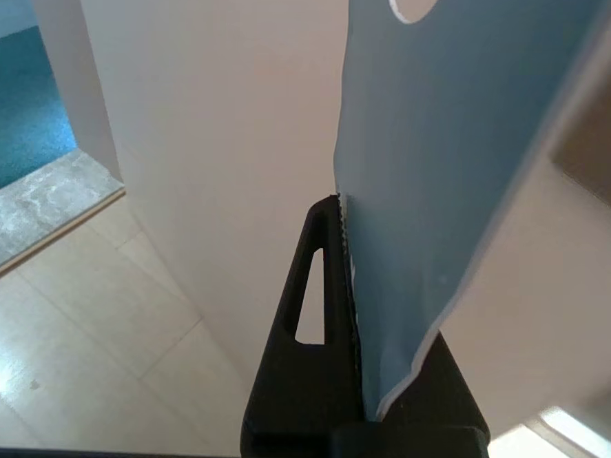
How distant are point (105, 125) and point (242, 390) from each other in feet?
2.364

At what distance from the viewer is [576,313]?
0.258 meters

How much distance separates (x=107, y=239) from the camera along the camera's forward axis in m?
1.173

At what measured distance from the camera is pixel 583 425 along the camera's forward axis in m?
0.946

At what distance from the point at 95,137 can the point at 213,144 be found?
79.0 cm

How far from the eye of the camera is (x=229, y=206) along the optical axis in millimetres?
620

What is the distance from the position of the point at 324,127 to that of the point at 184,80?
27.7 centimetres

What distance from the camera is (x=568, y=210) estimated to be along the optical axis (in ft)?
0.774

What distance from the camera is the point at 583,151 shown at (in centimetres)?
20.5

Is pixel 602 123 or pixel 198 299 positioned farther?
pixel 198 299

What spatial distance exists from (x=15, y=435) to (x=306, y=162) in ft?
2.847

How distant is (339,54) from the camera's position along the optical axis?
0.322 metres

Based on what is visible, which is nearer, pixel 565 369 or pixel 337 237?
pixel 337 237

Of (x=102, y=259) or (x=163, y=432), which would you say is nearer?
(x=163, y=432)

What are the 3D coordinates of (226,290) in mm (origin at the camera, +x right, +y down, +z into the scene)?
(-141, 111, 791)

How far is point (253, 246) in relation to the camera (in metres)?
0.609

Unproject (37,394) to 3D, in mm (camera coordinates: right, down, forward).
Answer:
(-564, 348, 910)
